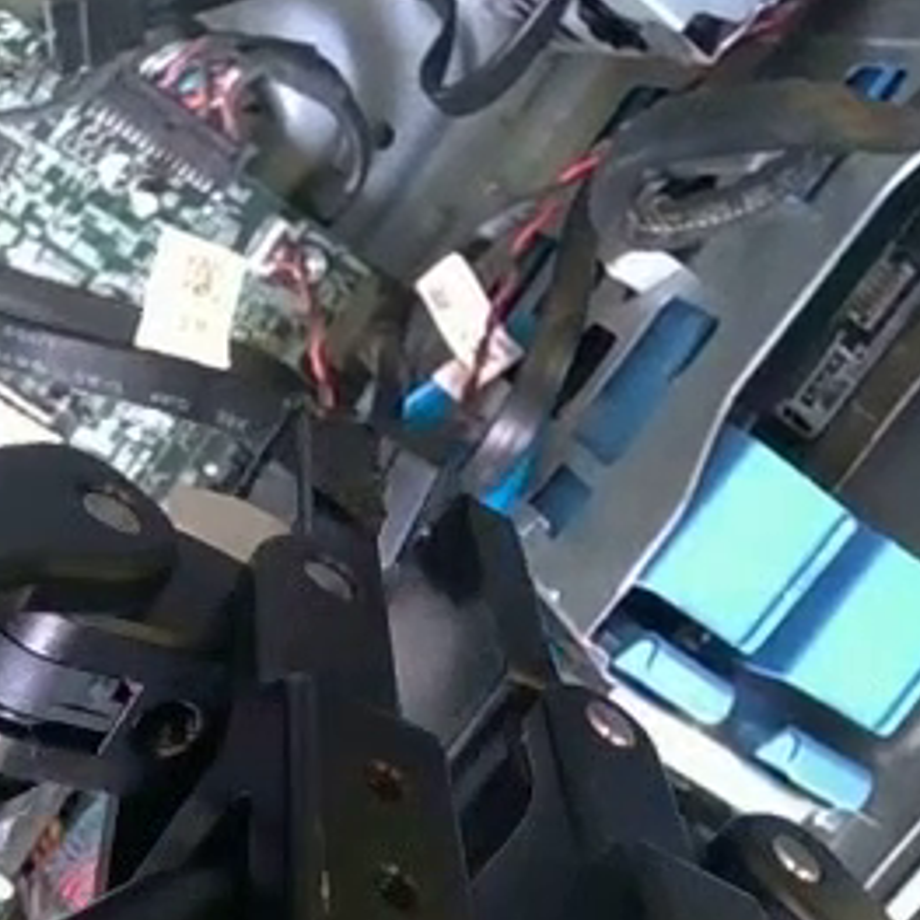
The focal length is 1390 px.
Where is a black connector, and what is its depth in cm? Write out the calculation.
Location: (103, 22)
Endpoints: (52, 36), (151, 16)
Span in pixels = √((151 - 52)² + (36 - 16)²) = 101 px
True span ≈ 2.0 cm
Distance from the camera = focal length × true span / span in pixels = 1390 × 2.0 / 101 = 27.5 cm
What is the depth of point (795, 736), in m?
0.213
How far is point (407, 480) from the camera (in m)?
0.155
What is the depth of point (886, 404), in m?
0.203
